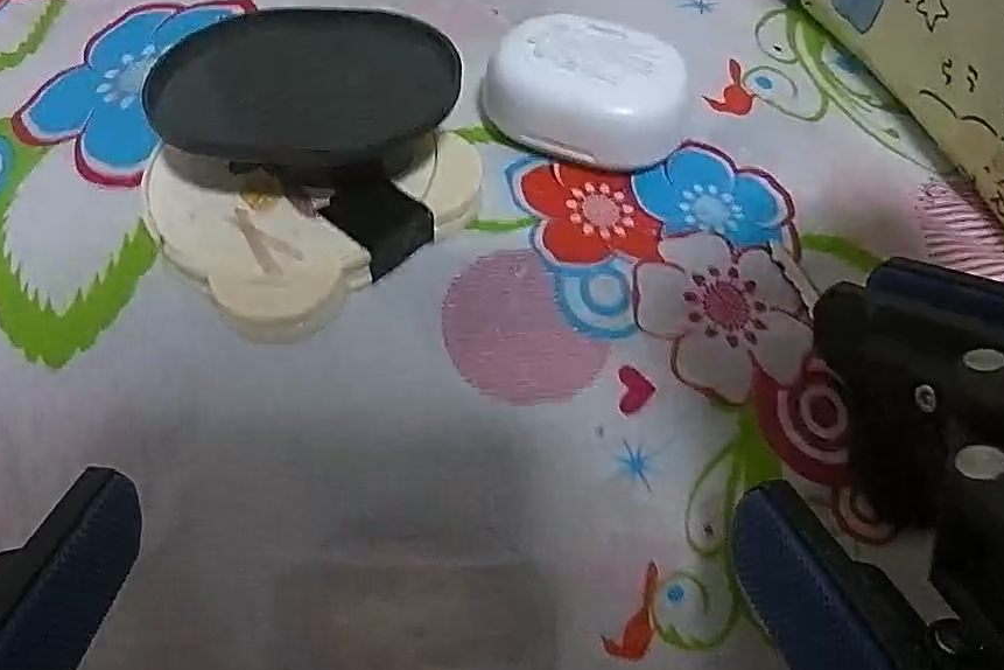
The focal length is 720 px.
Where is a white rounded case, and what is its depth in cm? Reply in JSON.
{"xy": [588, 88], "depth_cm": 16.0}
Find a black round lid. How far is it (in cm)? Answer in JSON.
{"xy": [304, 85], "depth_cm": 15.4}
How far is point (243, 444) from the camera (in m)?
0.129
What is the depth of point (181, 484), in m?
0.123
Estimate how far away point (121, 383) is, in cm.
13.7
